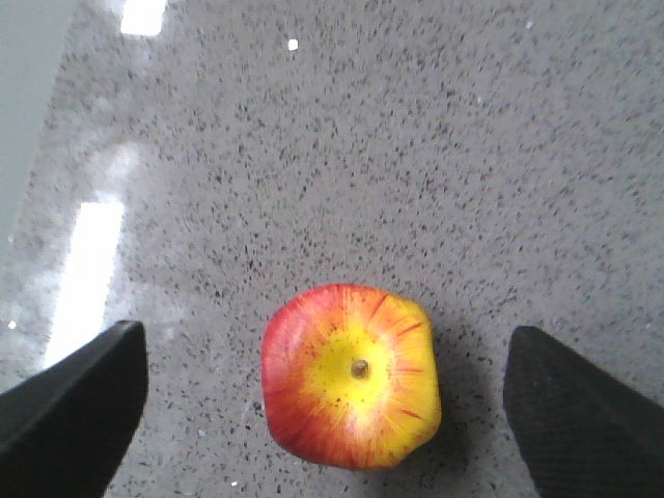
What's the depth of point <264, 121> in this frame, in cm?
27.1 centimeters
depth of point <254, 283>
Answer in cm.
24.3 centimeters
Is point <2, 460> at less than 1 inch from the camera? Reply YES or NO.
NO
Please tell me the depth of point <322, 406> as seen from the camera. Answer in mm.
167 millimeters
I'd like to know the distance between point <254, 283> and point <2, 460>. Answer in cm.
17.5 centimeters
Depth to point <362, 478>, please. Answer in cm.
21.7 centimeters
